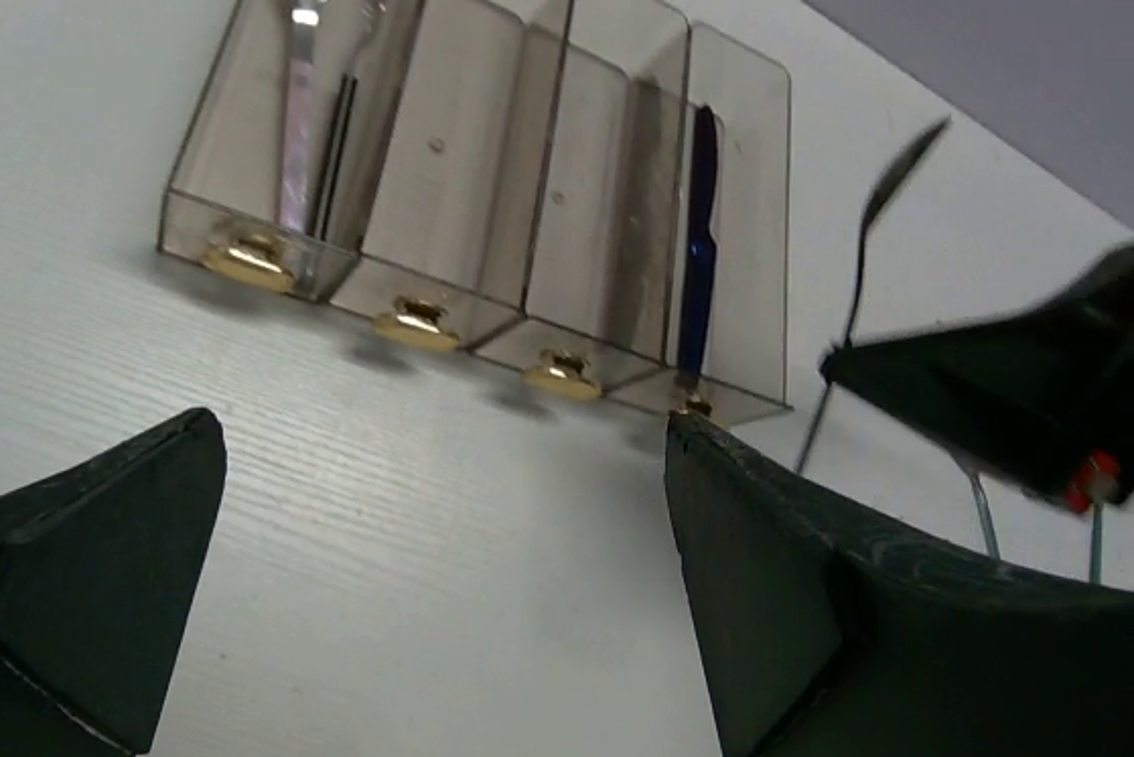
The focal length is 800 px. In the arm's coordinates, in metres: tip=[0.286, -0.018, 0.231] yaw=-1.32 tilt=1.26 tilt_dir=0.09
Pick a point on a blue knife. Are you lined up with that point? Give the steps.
Blue knife: at (702, 242)
Going straight down, the gripper lands at: (226, 536)
Offset right in the image ≈ 0.269 m
Offset up in the image ≈ 0.191 m
Image right, in the arm's axes = (cos(yaw), sin(yaw)) = (cos(-1.32), sin(-1.32)) = (0.248, -0.969)
Image up, in the arm's axes = (-sin(yaw), cos(yaw)) = (0.969, 0.248)
Move = offset right · image right + offset up · image up = 0.269 · (0.248, -0.969) + 0.191 · (0.969, 0.248) = (0.252, -0.213) m
New position = tip + move = (0.286, -0.018) + (0.252, -0.213) = (0.538, -0.231) m
Distance to move = √(0.252² + (-0.213)²) = 0.330 m
Lined up (within 0.02 m)? 0.330 ≥ 0.02, so no
